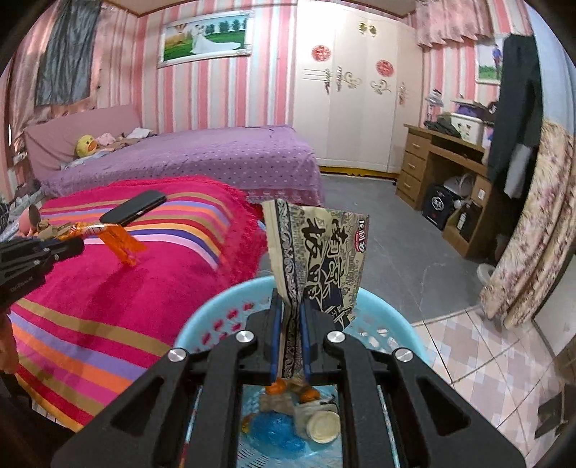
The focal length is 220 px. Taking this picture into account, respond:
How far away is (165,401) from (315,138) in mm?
2507

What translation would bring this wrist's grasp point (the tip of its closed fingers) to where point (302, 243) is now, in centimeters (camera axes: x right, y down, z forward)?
(0.6, -3.3, -1.7)

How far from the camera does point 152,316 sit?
0.650ft

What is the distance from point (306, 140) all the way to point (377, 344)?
234.7 cm

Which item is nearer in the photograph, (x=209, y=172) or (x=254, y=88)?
(x=209, y=172)

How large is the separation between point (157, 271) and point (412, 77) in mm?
3039

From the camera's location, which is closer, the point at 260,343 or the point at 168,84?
the point at 260,343

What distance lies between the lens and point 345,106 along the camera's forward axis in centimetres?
207.2

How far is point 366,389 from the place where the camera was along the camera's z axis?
50mm

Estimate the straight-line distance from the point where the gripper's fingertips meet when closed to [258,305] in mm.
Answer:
153

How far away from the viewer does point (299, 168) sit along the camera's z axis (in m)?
1.04

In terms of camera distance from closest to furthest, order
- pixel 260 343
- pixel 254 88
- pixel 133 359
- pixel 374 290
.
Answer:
pixel 260 343 → pixel 133 359 → pixel 374 290 → pixel 254 88

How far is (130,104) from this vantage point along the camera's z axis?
214.1 cm

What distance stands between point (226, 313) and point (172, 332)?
68mm

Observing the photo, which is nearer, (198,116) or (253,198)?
(253,198)

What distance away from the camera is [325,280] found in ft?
0.41

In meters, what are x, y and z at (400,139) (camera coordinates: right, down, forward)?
(1.348, -1.174, 2.268)

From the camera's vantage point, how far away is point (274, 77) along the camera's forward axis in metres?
2.35

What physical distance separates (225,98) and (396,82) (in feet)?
7.10

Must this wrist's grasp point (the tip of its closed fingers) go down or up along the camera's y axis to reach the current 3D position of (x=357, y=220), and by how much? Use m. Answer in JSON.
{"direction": "up", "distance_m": 0.048}

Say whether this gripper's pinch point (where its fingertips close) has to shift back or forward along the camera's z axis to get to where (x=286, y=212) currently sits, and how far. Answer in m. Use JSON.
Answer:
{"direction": "back", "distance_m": 0.024}

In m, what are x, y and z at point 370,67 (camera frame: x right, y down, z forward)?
(0.913, -1.884, 1.828)

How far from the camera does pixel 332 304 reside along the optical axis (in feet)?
0.43

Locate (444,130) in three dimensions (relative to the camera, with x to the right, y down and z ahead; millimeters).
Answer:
(1316, -897, 1373)

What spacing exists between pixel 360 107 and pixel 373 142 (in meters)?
0.45

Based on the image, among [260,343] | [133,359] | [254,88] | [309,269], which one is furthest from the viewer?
[254,88]

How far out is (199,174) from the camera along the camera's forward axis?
1.02m
